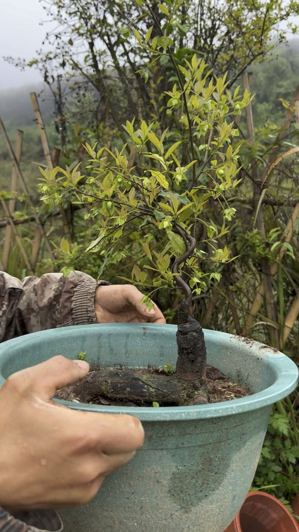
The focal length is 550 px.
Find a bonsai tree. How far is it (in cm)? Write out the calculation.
Location: (161, 209)
Edges: (148, 400), (174, 8)
Size in pixels = √((174 − 148)² + (400 − 8)²) = 393 px
Physical size ≈ 57.2 cm
Distance from the camera = focal length × physical size / size in pixels = 550 × 57.2 / 393 = 80.1 cm
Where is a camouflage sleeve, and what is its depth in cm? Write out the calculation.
Location: (56, 302)
Edges: (16, 312), (109, 283)
Size in pixels = √((109 − 16)² + (312 − 283)²) = 97 px
Physical size ≈ 18.0 cm
Distance from the camera = focal length × physical size / size in pixels = 550 × 18.0 / 97 = 102.1 cm
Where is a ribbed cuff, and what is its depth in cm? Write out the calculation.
Location: (85, 302)
Edges: (79, 324), (91, 281)
Size in pixels = √((91 − 79)² + (324 − 281)²) = 45 px
Physical size ≈ 8.1 cm
Distance from the camera = focal length × physical size / size in pixels = 550 × 8.1 / 45 = 99.0 cm
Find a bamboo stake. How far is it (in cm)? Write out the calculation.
Location: (261, 219)
Edges: (244, 74), (274, 346)
Size in pixels = √((274 − 244)² + (346 − 74)²) = 274 px
Physical size ≈ 67.7 cm
Distance from the camera = focal length × physical size / size in pixels = 550 × 67.7 / 274 = 135.9 cm
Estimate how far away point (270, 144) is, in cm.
132.5
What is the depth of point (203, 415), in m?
0.61
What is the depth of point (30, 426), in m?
0.58
